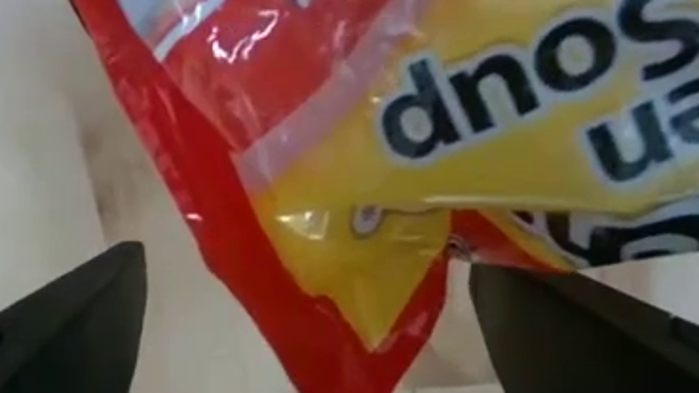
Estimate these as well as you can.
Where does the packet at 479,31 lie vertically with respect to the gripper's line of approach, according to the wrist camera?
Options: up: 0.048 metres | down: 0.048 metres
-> up: 0.048 metres
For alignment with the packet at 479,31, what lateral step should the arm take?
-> right: 0.009 metres
